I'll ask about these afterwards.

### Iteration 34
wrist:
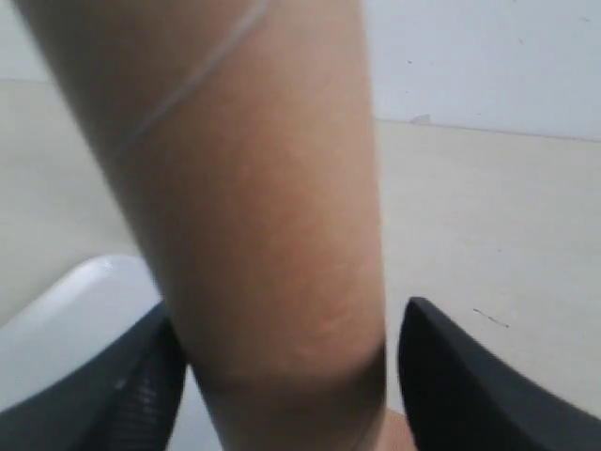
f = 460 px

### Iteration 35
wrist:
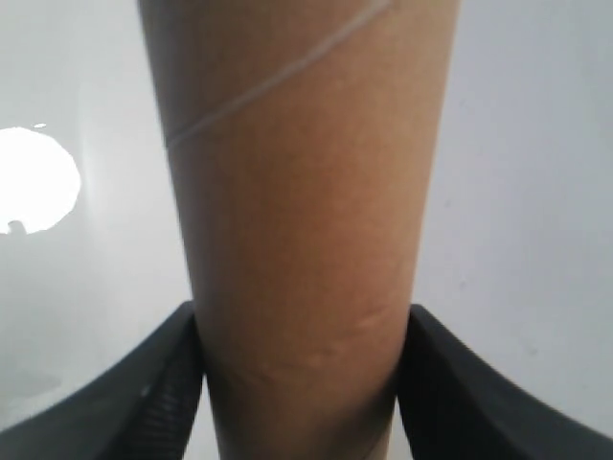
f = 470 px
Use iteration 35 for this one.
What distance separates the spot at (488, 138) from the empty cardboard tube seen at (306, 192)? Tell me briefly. Close to 670 mm.
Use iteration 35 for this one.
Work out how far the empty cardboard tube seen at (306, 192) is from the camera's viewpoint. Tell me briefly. It's about 76 mm away.
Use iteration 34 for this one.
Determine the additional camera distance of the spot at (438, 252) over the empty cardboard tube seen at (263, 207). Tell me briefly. Approximately 266 mm.
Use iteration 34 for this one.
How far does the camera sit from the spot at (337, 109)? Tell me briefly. About 70 mm.
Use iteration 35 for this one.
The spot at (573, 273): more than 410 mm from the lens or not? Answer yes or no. yes
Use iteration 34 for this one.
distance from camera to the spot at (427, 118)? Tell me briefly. About 510 mm from the camera.
